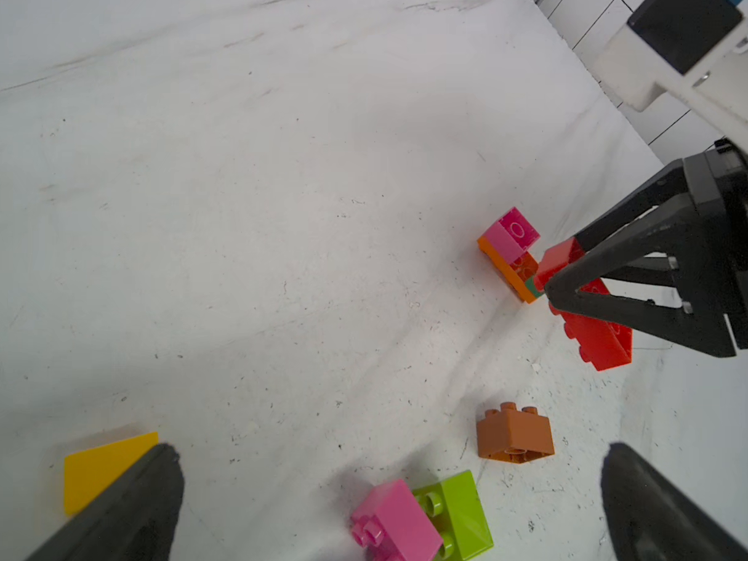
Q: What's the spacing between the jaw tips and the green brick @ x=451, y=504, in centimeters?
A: 12.7 centimeters.
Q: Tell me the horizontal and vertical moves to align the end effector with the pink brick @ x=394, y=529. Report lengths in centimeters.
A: Move 0.2 centimeters to the right and 10.3 centimeters down to align with the pink brick @ x=394, y=529.
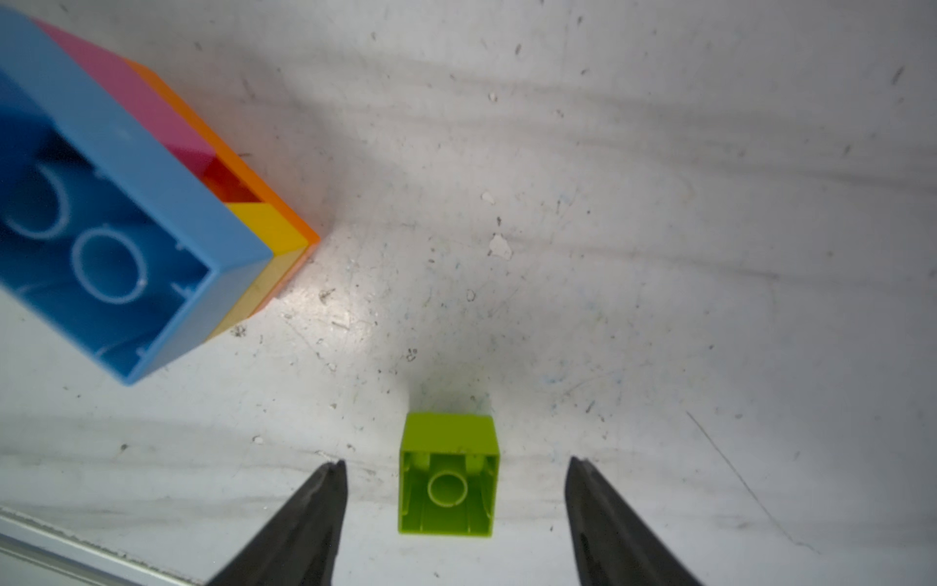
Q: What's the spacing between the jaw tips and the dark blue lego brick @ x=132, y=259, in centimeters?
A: 9.3 centimeters.
